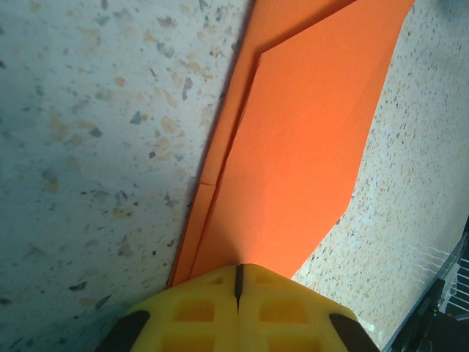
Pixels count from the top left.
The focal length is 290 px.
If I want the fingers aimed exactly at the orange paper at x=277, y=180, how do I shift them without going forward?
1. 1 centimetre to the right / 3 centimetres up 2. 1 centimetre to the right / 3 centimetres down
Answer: 1.
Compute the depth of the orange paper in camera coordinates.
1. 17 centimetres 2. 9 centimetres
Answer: 2.
